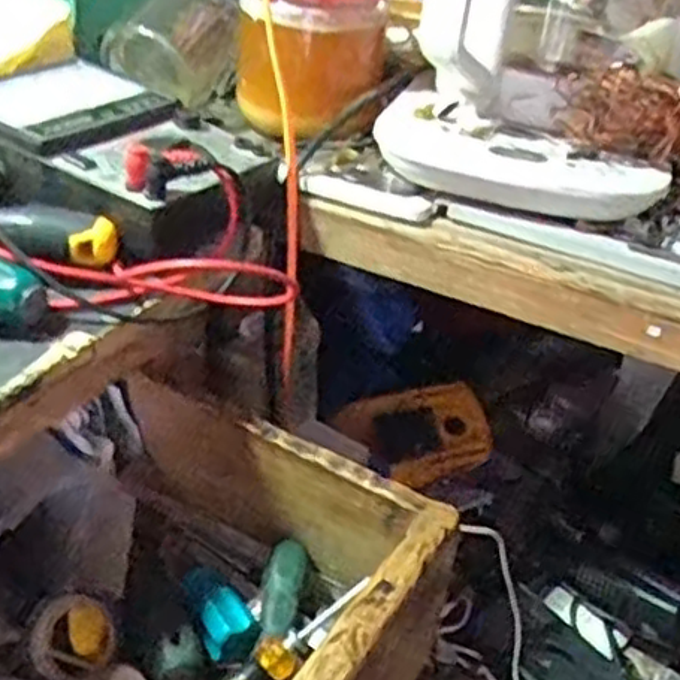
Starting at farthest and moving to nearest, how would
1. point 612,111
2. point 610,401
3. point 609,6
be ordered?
point 610,401
point 609,6
point 612,111

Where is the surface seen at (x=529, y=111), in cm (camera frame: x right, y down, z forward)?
(10.9, -13.1, 51.8)

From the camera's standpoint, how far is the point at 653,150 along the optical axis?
0.50 metres

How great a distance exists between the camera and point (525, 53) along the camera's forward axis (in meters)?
0.56

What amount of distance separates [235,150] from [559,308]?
0.20 meters

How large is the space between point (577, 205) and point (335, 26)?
0.615 feet

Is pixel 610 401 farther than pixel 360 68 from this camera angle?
Yes

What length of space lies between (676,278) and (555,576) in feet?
1.21

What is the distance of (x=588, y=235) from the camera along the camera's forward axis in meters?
0.48

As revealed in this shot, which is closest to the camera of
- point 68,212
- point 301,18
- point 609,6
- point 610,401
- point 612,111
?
point 68,212

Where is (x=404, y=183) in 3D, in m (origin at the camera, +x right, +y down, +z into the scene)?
(0.037, -0.090, 0.519)

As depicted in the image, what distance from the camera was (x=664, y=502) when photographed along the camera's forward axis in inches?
31.45

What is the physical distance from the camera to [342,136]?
57.6 cm

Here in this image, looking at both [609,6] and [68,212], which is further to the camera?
[609,6]

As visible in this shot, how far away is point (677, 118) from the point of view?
1.612 ft

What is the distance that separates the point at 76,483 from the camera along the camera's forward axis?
509 mm

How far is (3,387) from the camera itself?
385 mm

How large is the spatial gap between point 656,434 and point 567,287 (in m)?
0.44

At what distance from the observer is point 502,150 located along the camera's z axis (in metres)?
0.51

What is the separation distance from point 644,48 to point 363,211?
224 mm

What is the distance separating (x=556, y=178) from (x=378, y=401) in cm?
40.2

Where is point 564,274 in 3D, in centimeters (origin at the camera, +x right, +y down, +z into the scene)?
(11.8, -3.5, 47.6)

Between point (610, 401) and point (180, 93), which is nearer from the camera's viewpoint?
point (180, 93)
